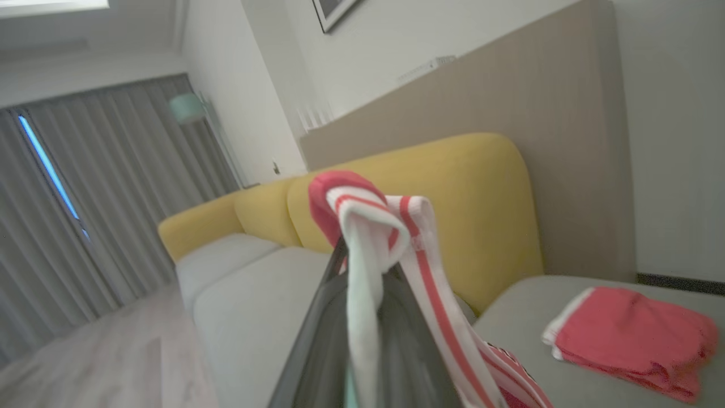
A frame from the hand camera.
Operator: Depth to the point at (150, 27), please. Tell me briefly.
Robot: Around 2.50 m.
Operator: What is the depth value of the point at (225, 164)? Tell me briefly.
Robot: 3.31 m, roughly.
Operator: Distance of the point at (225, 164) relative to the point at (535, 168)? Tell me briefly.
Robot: Roughly 3.35 m in a straight line.
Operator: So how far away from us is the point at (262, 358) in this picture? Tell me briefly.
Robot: 0.65 m from the camera.
